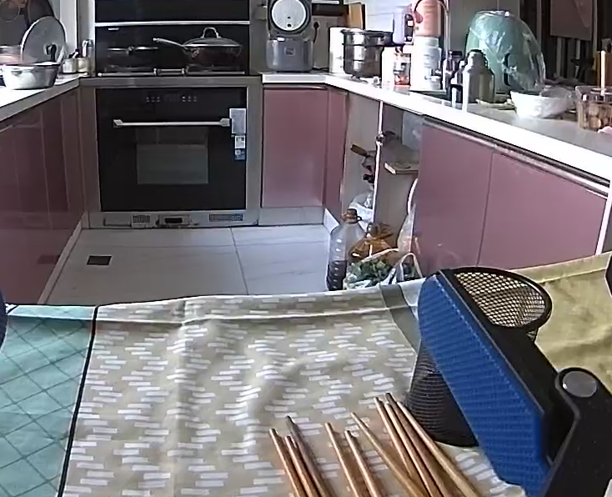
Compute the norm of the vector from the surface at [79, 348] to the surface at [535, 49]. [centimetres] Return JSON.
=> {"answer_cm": 188.4}
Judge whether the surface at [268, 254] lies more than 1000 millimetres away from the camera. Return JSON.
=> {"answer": true}
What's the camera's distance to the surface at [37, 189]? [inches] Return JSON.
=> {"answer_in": 63.4}
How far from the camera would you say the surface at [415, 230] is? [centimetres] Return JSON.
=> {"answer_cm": 169.8}
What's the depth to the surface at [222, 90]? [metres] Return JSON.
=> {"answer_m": 2.391}
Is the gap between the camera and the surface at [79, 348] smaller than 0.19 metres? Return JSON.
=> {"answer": false}
